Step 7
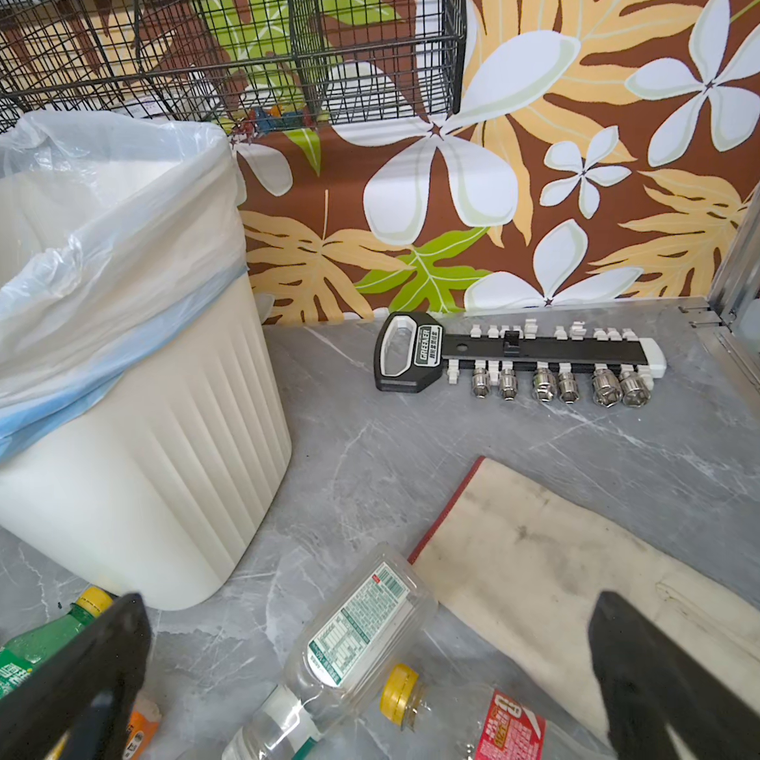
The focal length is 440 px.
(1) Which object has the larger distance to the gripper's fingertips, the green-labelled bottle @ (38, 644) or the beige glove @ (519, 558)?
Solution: green-labelled bottle
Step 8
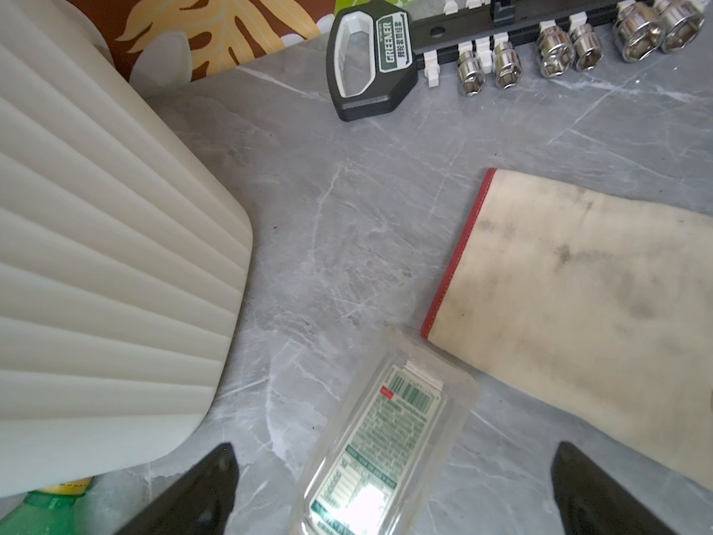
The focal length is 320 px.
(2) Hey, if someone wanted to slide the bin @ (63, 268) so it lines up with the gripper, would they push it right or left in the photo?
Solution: right
